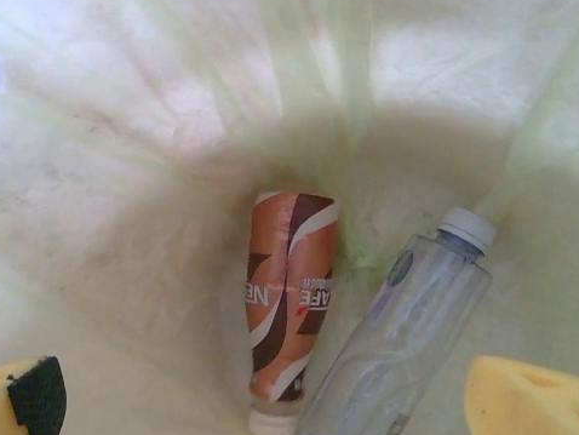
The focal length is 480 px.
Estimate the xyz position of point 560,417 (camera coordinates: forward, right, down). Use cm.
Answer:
(7.0, 3.8, 2.8)

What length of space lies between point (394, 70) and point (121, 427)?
0.206 m

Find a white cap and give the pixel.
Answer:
(468, 228)

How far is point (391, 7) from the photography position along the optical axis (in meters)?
0.168

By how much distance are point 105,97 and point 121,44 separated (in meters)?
0.023

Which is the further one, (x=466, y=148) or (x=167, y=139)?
(x=466, y=148)

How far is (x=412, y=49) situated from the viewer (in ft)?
0.619

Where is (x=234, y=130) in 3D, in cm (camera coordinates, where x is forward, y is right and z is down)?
(23.5, -2.8, -4.4)

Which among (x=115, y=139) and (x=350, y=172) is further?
(x=350, y=172)

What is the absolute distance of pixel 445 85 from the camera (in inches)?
8.12

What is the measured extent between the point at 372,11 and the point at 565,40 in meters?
0.062

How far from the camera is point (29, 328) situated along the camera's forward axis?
7.25 inches

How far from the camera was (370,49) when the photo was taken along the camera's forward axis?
0.192m

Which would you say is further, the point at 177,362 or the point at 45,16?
the point at 177,362

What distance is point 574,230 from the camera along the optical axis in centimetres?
22.7

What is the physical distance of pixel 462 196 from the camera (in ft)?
0.923

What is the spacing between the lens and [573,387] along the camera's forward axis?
0.261ft

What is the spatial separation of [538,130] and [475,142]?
4.3 cm
